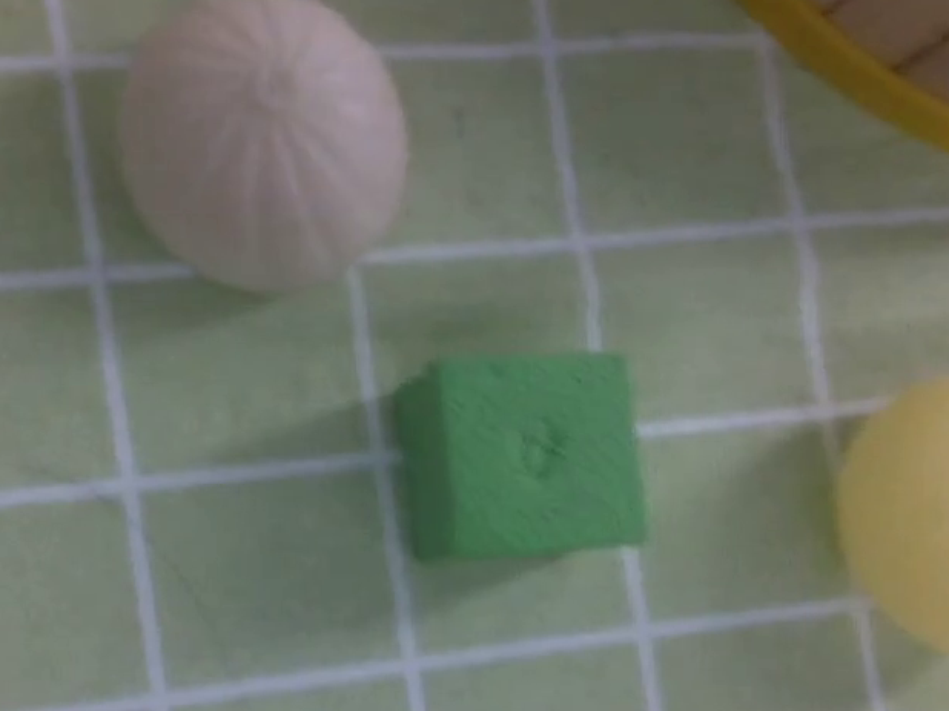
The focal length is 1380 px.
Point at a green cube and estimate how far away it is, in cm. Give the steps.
Position in the image: (518, 429)
Endpoints: (406, 468), (637, 440)
Apparent size = √((637 - 406)² + (468 - 440)²) = 233 px
Actual size ≈ 4.2 cm
Distance = focal length · actual size / apparent size = 1380 · 4.2 / 233 = 24.9 cm
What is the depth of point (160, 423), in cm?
25.9
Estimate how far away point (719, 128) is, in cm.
29.1
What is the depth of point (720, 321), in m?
0.286
